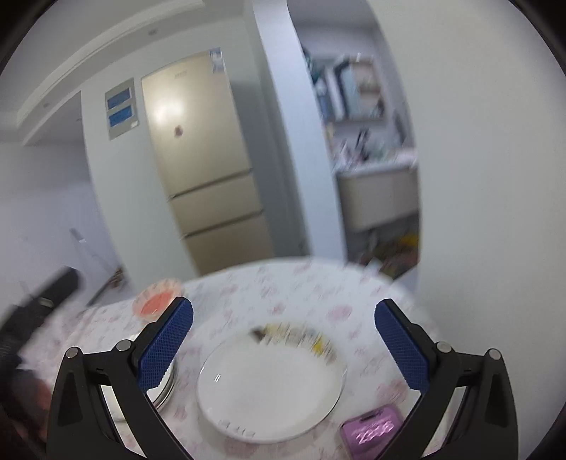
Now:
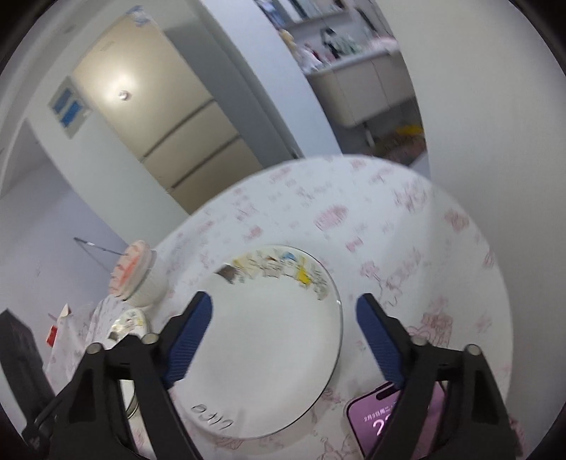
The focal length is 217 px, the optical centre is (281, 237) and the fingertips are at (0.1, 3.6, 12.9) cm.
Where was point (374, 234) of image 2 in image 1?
[368, 330]
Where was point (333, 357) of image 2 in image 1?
[334, 399]
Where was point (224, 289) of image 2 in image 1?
[252, 346]
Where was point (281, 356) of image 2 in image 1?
[296, 396]
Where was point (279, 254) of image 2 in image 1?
[303, 329]
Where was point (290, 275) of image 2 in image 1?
[307, 345]
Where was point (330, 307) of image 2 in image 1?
[336, 371]
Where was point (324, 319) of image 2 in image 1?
[329, 377]
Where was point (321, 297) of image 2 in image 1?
[329, 363]
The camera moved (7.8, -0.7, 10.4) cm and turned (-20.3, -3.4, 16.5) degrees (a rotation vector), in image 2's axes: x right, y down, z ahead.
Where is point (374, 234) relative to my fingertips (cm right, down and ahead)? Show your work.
Same point in image 1: (368, 330)
Lens distortion: too large to triangulate
Depth by eye ≈ 21.7 cm
Right of the camera ≈ 9.8 cm
Down from the camera ≈ -0.4 cm
From the fingertips = (right, down, depth) - fingertips = (9.8, -0.4, 21.7) - (0.1, 3.6, 12.9) = (9.7, -4.0, 8.8) cm
Between the fingers? no
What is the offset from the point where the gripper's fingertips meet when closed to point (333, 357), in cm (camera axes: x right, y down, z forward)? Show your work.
Same point in image 1: (334, 399)
Lens distortion: too large to triangulate
Depth by eye ≈ 14.6 cm
Right of the camera ≈ 4.0 cm
Down from the camera ≈ 9.3 cm
From the fingertips = (right, down, depth) - fingertips = (4.0, 9.3, 14.6) - (0.1, 3.6, 12.9) = (3.9, 5.7, 1.7) cm
Between the fingers? no
